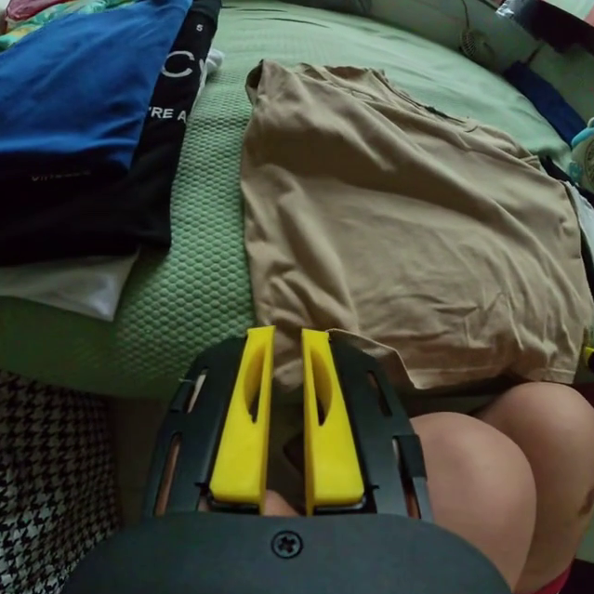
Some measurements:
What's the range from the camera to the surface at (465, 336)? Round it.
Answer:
22 centimeters
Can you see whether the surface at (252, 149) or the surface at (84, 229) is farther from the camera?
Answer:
the surface at (252, 149)
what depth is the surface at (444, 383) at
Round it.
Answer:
22 centimeters
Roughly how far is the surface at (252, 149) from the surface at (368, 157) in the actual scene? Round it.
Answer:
11 centimeters
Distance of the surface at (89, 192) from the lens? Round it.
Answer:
15 centimeters
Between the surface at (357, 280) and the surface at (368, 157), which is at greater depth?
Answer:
the surface at (368, 157)
